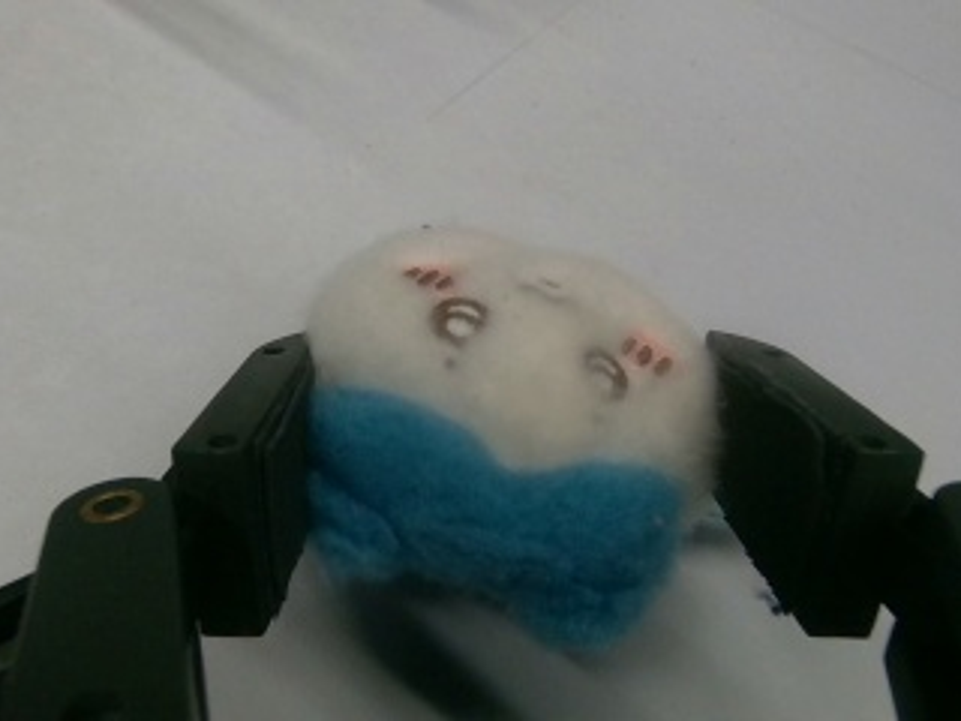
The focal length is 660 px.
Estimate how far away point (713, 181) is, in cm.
17.5
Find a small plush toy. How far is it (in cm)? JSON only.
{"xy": [512, 398], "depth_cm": 7.8}
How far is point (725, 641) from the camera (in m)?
0.112
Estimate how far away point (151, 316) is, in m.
0.127
